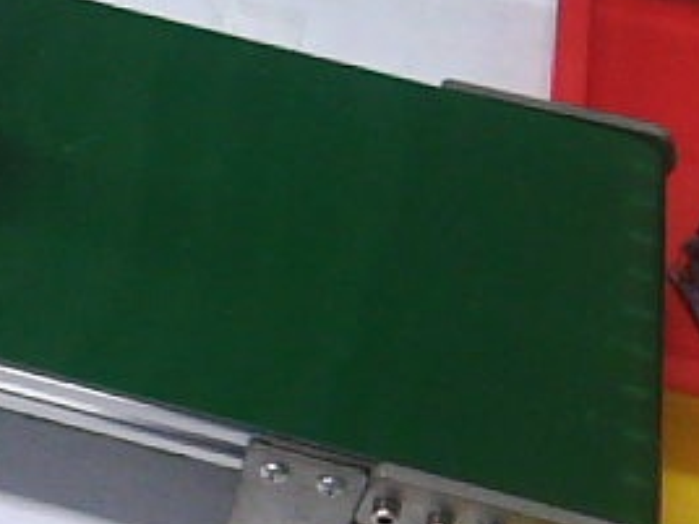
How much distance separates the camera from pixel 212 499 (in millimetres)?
407

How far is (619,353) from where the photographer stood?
1.248 feet

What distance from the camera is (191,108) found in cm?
41.1

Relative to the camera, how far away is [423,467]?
13.52 inches

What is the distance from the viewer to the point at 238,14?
54.5cm

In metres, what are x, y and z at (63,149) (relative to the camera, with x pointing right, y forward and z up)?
(-0.088, 0.390, 0.035)

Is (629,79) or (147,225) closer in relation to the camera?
(147,225)

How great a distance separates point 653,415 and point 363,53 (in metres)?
0.232

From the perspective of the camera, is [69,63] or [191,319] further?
[69,63]

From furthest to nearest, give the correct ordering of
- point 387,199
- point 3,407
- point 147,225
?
point 387,199
point 147,225
point 3,407

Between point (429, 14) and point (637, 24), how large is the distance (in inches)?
3.63

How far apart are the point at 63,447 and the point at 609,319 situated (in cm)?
17.5

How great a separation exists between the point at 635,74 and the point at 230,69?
0.693 feet

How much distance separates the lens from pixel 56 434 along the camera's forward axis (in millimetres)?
410

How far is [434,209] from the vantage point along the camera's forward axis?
40.3cm

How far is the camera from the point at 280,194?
0.395m

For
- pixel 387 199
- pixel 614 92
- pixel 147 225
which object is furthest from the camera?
pixel 614 92

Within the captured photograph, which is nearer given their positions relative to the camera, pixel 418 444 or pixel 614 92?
pixel 418 444

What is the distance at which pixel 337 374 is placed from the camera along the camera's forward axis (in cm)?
35.8

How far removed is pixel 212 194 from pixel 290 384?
72mm

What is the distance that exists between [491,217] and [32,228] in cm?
14.1

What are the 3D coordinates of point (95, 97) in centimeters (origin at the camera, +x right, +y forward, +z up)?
(-8.2, 40.6, 5.3)

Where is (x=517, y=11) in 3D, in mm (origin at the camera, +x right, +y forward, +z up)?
(72, 579, 109)
